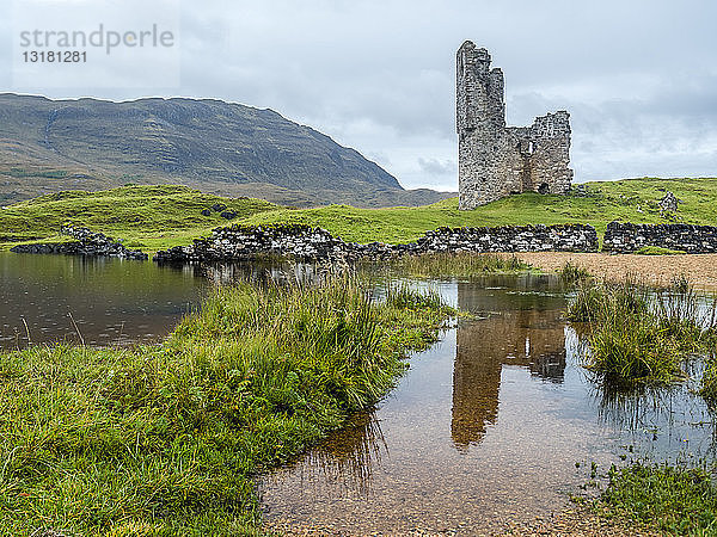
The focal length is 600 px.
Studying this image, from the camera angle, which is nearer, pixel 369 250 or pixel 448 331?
pixel 448 331

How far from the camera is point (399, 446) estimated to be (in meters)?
5.68

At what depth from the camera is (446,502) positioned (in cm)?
455

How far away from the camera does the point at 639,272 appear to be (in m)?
18.2

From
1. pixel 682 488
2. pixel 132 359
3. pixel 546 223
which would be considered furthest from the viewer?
pixel 546 223

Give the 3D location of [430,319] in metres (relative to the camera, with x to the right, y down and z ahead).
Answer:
(1.44, 1.01, 11.86)

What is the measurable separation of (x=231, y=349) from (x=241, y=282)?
24.5 feet

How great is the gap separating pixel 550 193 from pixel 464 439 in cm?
3434

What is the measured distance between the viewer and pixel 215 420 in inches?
213

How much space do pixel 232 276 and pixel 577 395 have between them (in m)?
12.5

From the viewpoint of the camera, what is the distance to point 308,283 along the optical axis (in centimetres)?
1054

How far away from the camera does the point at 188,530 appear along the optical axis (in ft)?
12.8

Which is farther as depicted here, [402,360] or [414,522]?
[402,360]

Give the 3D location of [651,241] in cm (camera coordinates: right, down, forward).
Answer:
(1325, -121, 2691)

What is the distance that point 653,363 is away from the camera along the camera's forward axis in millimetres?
7688

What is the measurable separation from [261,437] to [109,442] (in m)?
1.29

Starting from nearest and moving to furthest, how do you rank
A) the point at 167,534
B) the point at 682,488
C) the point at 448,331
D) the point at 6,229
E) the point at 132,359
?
the point at 167,534, the point at 682,488, the point at 132,359, the point at 448,331, the point at 6,229

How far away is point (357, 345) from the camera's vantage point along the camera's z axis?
7602mm

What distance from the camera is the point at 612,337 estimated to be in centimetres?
792

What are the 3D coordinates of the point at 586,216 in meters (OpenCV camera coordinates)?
(12.31, -2.81, 32.22)

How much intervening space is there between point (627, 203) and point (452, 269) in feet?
68.4

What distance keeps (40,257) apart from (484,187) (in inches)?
1009

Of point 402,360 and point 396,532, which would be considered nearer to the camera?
point 396,532
